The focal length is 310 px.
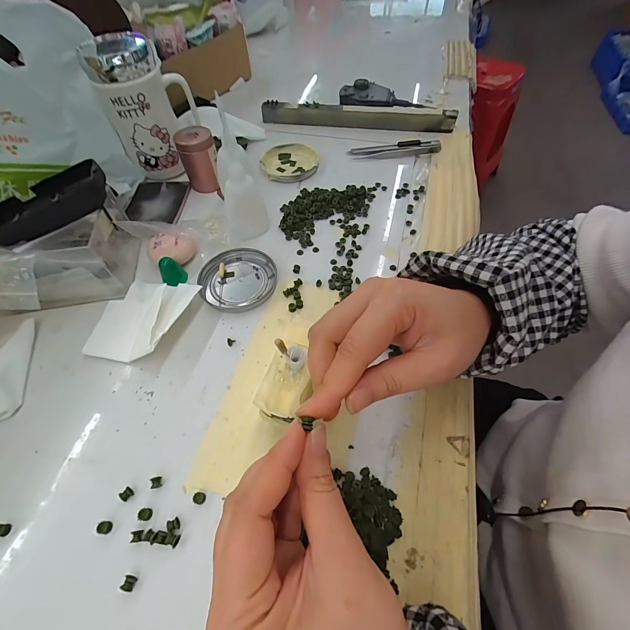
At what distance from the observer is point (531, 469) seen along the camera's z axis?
0.29 metres

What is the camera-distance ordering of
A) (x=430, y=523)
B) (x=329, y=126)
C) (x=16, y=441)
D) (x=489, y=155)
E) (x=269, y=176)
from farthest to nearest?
1. (x=489, y=155)
2. (x=329, y=126)
3. (x=269, y=176)
4. (x=16, y=441)
5. (x=430, y=523)

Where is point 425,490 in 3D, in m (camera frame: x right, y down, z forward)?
(0.077, 0.123, 0.220)

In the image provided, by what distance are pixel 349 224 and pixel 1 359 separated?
354 mm

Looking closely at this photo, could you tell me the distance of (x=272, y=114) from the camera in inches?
19.65

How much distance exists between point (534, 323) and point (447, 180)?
10.30 inches

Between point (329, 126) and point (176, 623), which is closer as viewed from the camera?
point (176, 623)

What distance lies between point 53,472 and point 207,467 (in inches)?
4.57

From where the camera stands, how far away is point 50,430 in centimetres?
25.0

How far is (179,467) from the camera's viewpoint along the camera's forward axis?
0.759 feet

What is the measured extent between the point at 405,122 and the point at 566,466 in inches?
18.77

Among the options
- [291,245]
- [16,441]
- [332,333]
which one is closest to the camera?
[332,333]

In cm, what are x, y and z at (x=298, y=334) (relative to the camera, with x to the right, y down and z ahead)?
(-1.3, 1.6, 25.3)

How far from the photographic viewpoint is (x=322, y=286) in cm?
32.2

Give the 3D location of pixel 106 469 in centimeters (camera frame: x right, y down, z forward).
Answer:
(-15.6, 11.5, 23.3)

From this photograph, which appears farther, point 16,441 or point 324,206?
point 324,206

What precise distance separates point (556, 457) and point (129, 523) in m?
0.31

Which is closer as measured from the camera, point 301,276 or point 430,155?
point 301,276

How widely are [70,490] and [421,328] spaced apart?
26.9cm

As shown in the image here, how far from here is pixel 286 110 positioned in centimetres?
49.0

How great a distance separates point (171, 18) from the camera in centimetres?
47.0

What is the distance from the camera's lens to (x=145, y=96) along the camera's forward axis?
0.35 metres

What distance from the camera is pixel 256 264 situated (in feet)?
1.11
